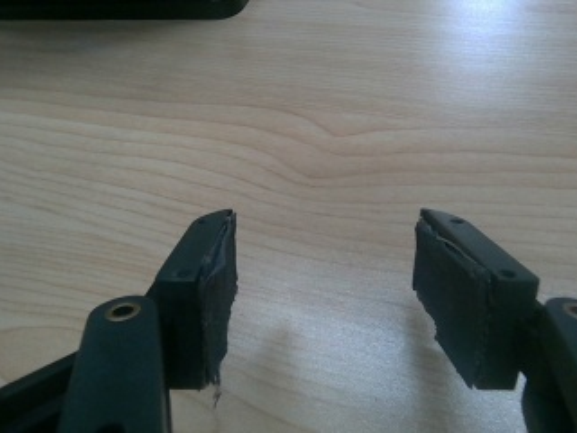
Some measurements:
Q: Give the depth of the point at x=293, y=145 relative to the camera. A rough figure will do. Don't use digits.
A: one hundred seventy-two millimetres
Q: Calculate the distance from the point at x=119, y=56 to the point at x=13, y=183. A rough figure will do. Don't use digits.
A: one hundred two millimetres
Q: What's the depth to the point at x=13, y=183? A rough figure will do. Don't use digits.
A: one hundred ninety-two millimetres
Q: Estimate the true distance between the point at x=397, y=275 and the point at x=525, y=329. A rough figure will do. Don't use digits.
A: sixty-one millimetres
